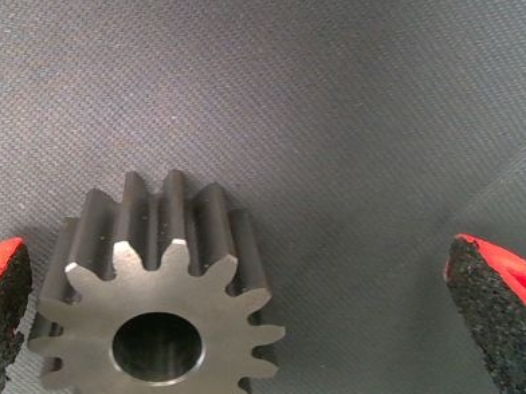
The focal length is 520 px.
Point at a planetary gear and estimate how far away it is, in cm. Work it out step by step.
Location: (157, 339)
Endpoints: (30, 344), (263, 272)
Size in pixels = √((263 − 30)² + (344 − 272)²) = 244 px
Actual size ≈ 3.8 cm
Distance from the camera = focal length × actual size ÷ size in pixels = 520 × 3.8 ÷ 244 = 8.1 cm
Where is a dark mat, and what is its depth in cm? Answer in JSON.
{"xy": [295, 6], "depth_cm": 9.0}
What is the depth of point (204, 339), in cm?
8.2
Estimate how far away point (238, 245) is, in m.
0.09
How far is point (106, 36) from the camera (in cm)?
9.0
